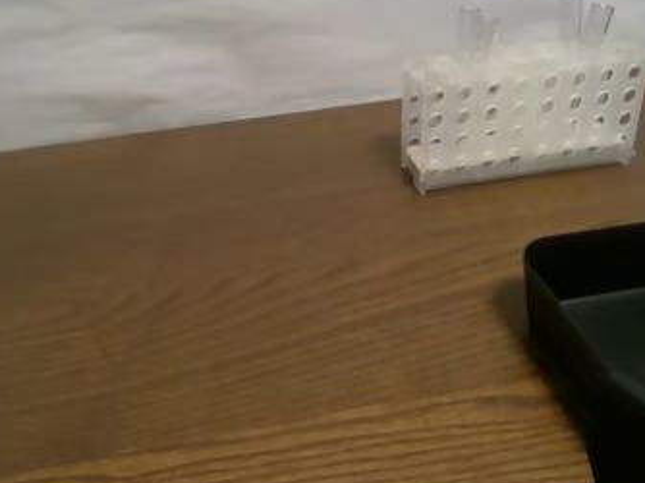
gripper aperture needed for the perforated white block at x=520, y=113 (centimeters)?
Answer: Roughly 10.0 cm.
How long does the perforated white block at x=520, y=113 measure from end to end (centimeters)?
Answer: Roughly 18.7 cm.
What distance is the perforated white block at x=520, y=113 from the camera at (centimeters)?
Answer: Roughly 48.3 cm.
